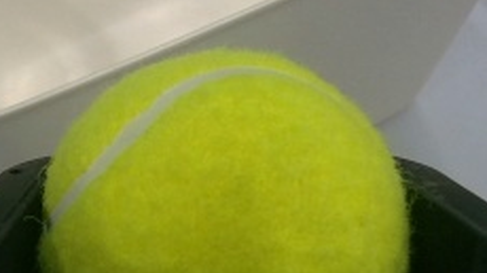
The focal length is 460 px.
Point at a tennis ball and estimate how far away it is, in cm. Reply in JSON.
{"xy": [225, 231], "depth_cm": 7.0}
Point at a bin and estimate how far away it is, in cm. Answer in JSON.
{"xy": [138, 15], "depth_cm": 32.8}
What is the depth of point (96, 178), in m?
0.08
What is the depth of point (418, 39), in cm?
20.2
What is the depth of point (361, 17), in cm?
16.4
